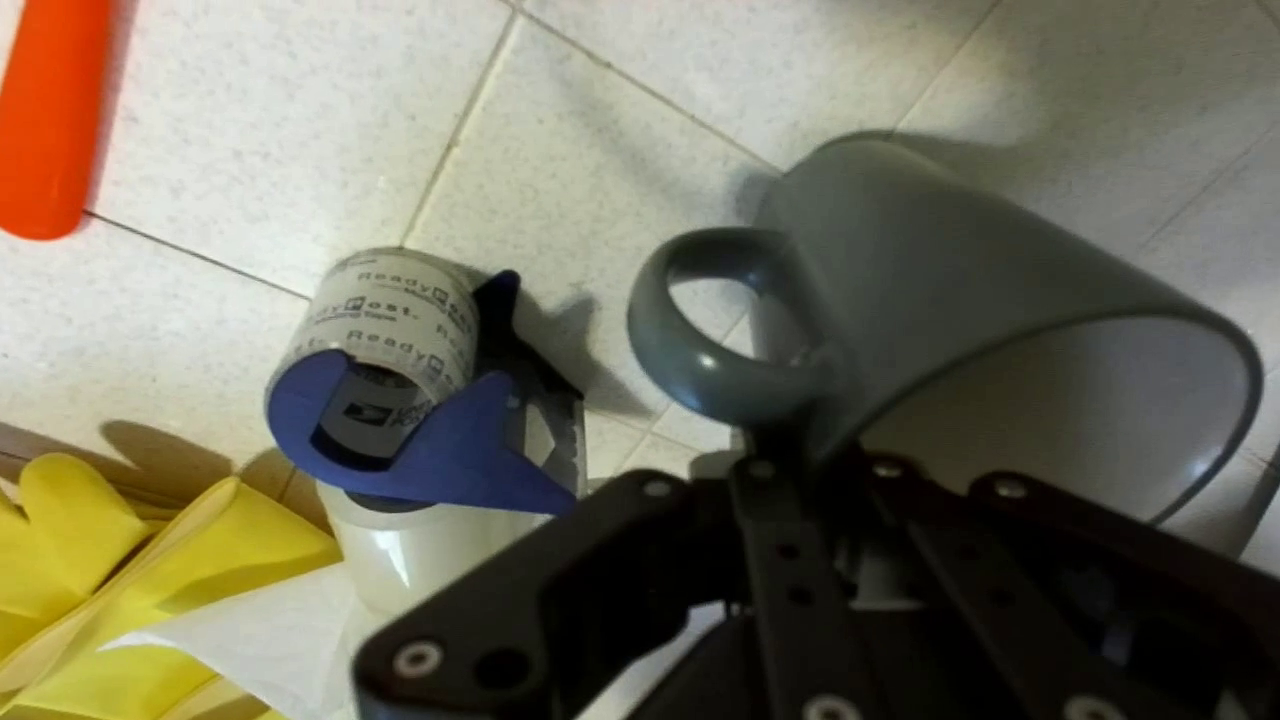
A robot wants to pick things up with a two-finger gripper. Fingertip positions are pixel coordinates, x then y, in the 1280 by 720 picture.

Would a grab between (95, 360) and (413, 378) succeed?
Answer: No

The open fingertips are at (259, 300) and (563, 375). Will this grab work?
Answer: Yes

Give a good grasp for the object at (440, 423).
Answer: [[242, 342], [559, 360]]

